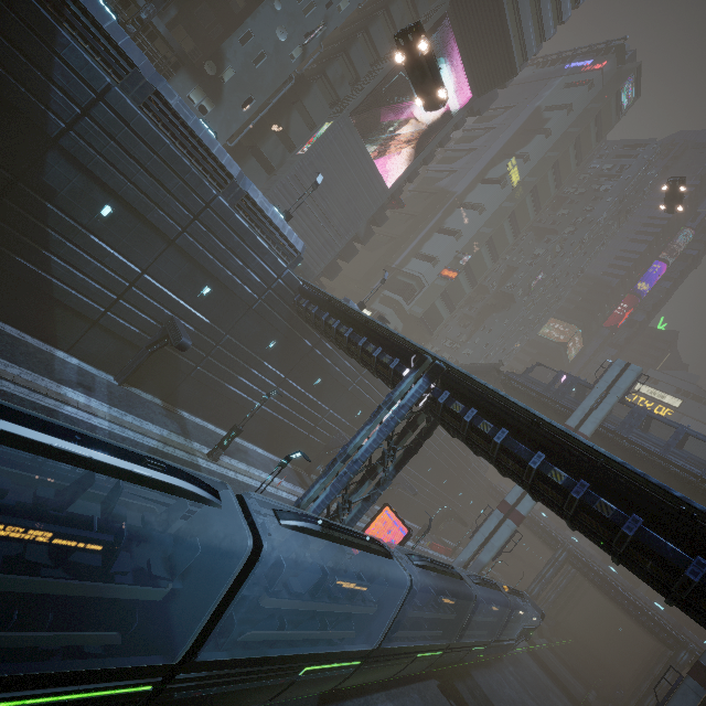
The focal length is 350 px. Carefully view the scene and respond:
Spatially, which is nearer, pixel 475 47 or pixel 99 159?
pixel 99 159

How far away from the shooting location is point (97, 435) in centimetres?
1527

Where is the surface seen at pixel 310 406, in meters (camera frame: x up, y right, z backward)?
(-4.54, -3.60, -29.92)

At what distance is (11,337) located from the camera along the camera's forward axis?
16641mm

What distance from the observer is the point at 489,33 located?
3506 cm

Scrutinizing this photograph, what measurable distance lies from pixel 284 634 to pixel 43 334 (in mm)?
18655

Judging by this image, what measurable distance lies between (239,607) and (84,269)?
56.5 feet

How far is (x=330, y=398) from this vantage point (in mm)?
31109

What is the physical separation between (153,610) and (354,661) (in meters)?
7.93

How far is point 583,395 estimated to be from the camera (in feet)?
126

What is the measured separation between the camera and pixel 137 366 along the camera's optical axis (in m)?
20.5

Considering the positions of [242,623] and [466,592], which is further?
[466,592]

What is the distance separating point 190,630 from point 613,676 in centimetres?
10050

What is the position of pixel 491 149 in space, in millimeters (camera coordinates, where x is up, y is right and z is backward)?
(38017, 25860, -65938)

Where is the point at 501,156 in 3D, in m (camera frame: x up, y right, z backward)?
(35.42, 26.69, -63.50)

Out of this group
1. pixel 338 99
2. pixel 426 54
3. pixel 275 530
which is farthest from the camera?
pixel 338 99

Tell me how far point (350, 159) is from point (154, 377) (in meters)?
26.9

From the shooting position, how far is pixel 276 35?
93.9 ft

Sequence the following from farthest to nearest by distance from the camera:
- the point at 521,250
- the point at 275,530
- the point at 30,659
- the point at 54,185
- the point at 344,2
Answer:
the point at 521,250, the point at 344,2, the point at 54,185, the point at 275,530, the point at 30,659

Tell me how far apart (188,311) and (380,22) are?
34.0m

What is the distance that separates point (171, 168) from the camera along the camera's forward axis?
1817 cm

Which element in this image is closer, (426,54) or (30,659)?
(30,659)

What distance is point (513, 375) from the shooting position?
129 ft
